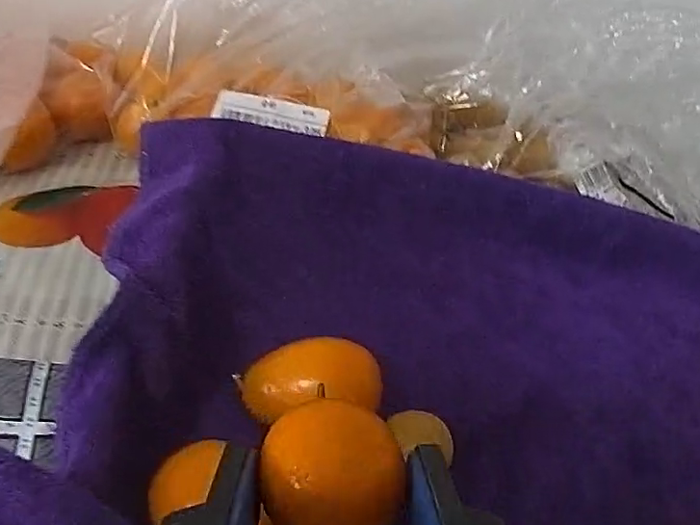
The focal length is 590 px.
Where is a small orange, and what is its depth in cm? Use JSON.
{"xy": [332, 465], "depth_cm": 10.7}
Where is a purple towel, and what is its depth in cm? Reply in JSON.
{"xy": [579, 339], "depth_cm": 23.8}
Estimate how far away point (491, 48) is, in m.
0.308
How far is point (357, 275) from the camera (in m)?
0.238
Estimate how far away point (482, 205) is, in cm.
25.6
